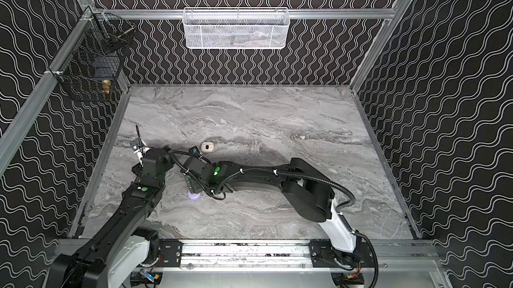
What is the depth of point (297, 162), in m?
0.547
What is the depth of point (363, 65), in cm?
114.4
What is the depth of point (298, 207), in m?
0.505
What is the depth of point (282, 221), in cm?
83.1
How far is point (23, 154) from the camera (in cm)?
64.1
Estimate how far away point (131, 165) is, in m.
0.961
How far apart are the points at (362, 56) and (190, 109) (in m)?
0.839
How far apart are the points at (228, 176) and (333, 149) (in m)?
0.583
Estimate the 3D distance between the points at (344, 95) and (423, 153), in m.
0.441
